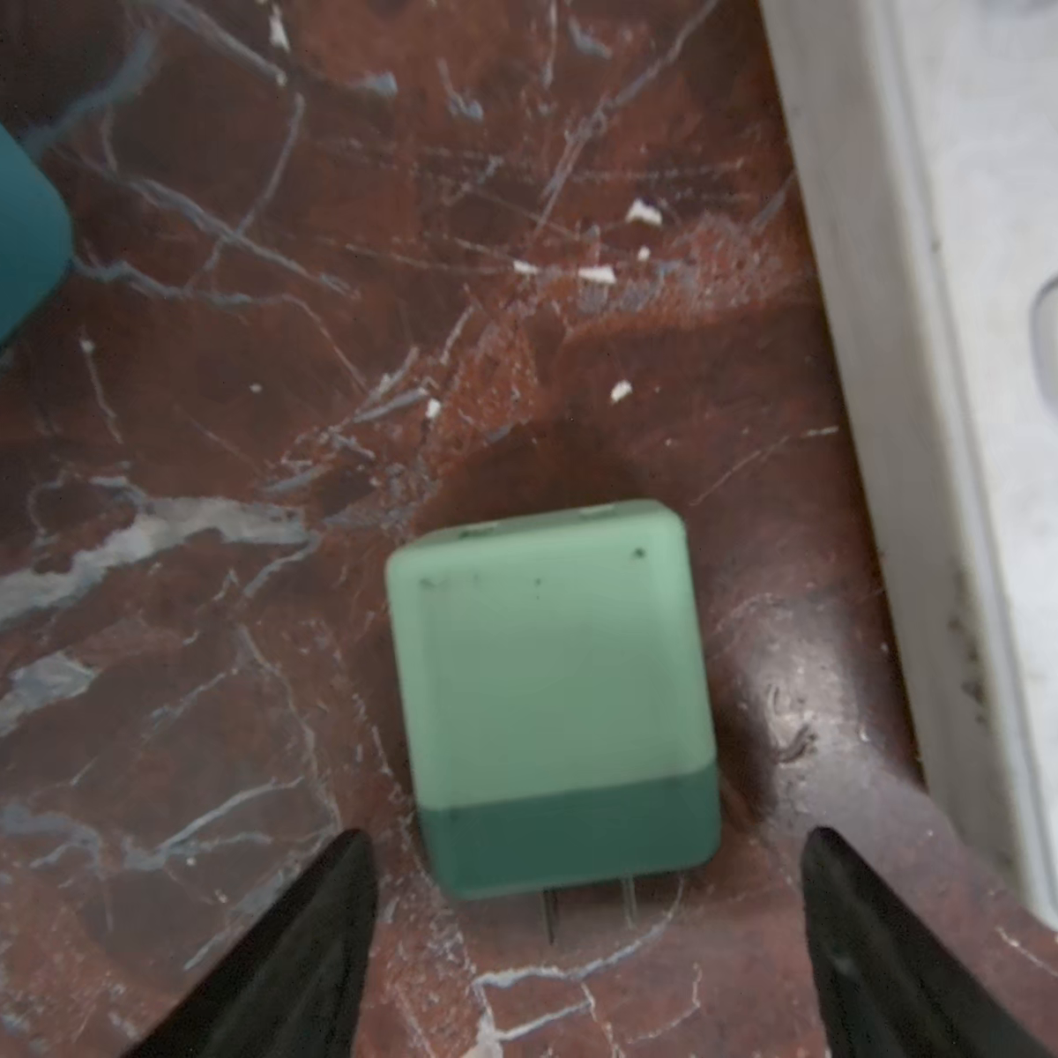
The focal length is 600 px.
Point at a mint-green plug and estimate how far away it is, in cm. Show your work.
Position in the image: (542, 677)
Opposite edges: (529, 516), (581, 884)
Apparent span = √((581 − 529)² + (884 − 516)²) = 372 px
Actual span ≈ 5.0 cm
Distance = focal length × actual span / apparent span = 600 × 5.0 / 372 = 8.1 cm
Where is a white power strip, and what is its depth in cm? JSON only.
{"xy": [1030, 459], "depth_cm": 6.9}
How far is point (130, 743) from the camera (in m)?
0.105
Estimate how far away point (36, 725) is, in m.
0.104
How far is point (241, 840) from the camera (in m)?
0.108
